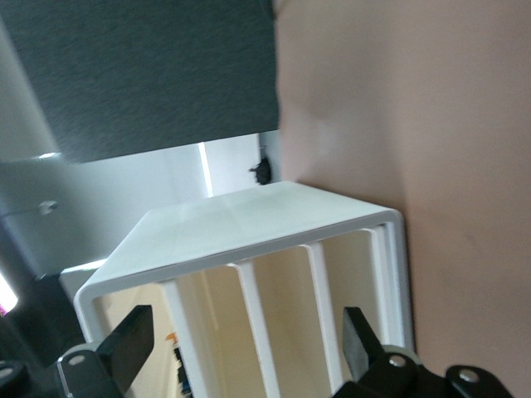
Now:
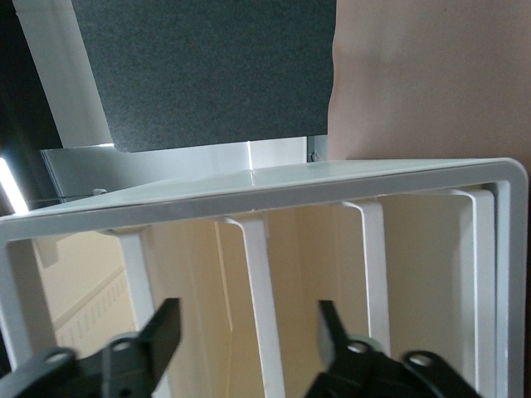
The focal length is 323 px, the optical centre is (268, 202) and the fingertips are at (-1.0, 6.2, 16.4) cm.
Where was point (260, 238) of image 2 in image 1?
[250, 273]
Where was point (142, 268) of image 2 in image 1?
[179, 302]
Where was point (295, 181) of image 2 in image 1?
[269, 235]
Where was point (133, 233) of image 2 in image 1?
[170, 280]
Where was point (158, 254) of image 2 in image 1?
[182, 289]
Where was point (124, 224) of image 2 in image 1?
[167, 277]
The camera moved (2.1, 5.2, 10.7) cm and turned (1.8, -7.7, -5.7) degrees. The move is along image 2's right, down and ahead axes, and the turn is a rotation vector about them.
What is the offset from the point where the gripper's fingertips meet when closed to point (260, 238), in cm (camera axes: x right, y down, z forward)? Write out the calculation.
Match in image 1: (250, 273)
Lens distortion: small
With the camera's turn undone = (250, 273) rotated by (-1.8, 7.7, 5.7) degrees = (286, 284)
Disparity in y = 284 - 238 = 46 px
Pixels from centre = 284 - 202 = 82 px
Depth = (focal length · move down - pixels from centre · move ahead) / disparity = (323 · 5.2 - 82 · 10.7) / 46 = (1679.6 - 877.4) / 46 = 802.2 / 46 = 17.4 cm
Right of the camera = (x - centre x) · depth / focal length = (260 - 268) · 17.4 / 323 = -0.4 cm
Down from the camera = (y - centre y) · depth / focal length = (238 - 202) · 17.4 / 323 = 1.9 cm
From the fingertips = (right, down, depth) - fingertips = (-0.4, 1.9, 17.4) - (-1.0, 6.2, 16.4) = (0.6, -4.3, 1.0) cm
Would closing now pinch that exact spot? no
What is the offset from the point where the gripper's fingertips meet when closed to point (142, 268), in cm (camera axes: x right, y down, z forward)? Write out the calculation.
Match in image 1: (179, 302)
Lens distortion: small
With the camera's turn undone = (179, 302) rotated by (-1.8, 7.7, 5.7) degrees = (214, 303)
Disparity in x = 214 - 142 = 72 px
Pixels from centre = 214 - 268 = -54 px
Depth = (focal length · move right - pixels from centre · move ahead) / disparity = (323 · 2.1 - (-54) · 10.7) / 72 = (678.3 - (-577.8)) / 72 = 1256.1 / 72 = 17.4 cm
Right of the camera = (x - centre x) · depth / focal length = (142 - 268) · 17.4 / 323 = -6.8 cm
Down from the camera = (y - centre y) · depth / focal length = (268 - 202) · 17.4 / 323 = 3.6 cm
From the fingertips = (right, down, depth) - fingertips = (-6.8, 3.6, 17.4) - (-1.0, 6.2, 16.4) = (-5.8, -2.6, 1.0) cm
Would closing now pinch that exact spot? no
